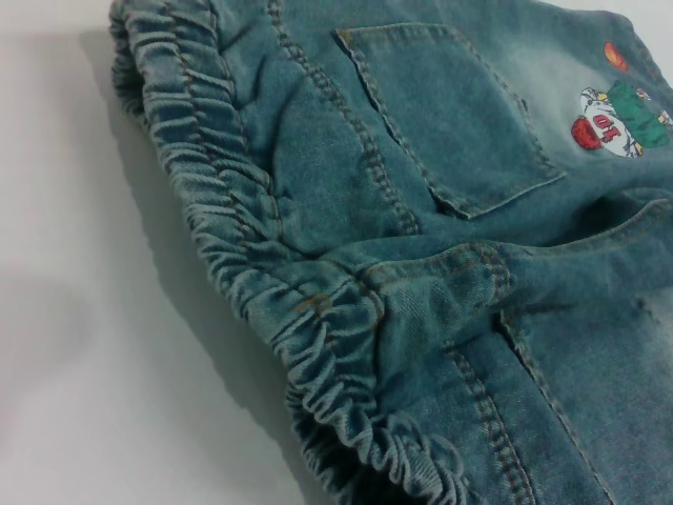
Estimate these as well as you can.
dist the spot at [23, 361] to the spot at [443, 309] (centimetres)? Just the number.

12.3

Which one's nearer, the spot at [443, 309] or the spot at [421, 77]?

spot at [443, 309]

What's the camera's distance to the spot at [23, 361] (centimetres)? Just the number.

18.2

